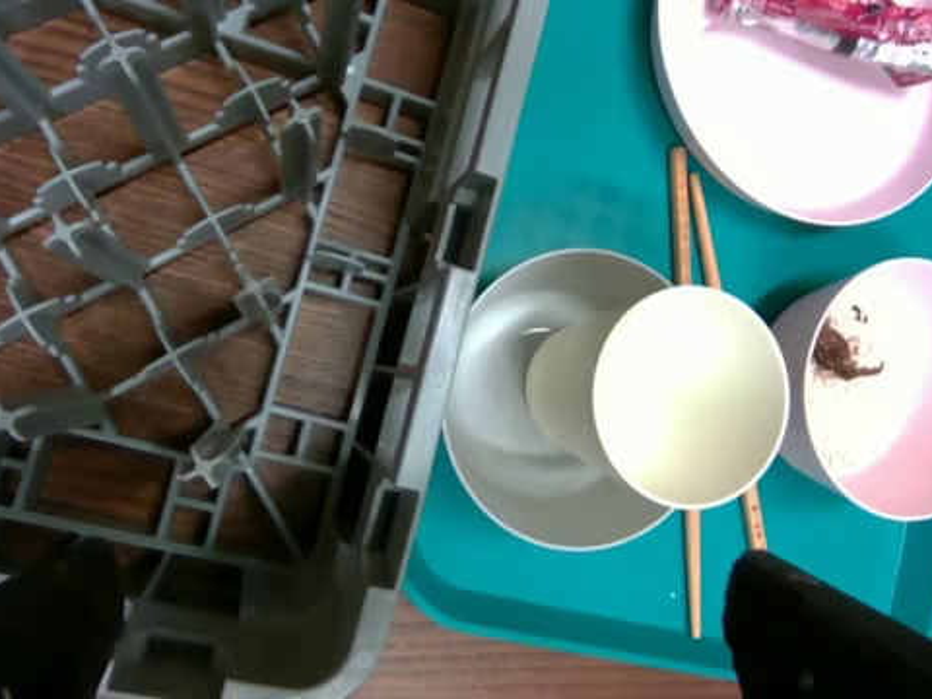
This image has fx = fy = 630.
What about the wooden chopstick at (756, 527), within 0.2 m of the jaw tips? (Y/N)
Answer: N.
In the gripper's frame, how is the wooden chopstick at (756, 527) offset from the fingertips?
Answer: Right by 0.166 m, down by 0.146 m, forward by 0.174 m.
